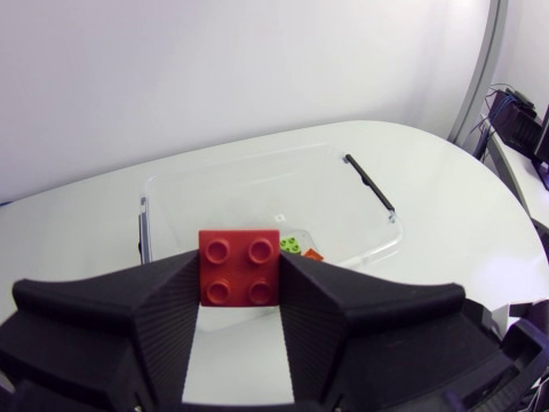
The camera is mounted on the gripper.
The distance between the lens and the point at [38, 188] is 0.47 metres.
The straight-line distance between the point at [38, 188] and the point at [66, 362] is 0.73 metres.
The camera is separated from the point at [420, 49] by 0.69 metres.
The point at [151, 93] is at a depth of 0.47 metres.
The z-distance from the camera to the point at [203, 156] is 0.60 metres.
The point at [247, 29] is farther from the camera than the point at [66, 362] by 0.43 metres.
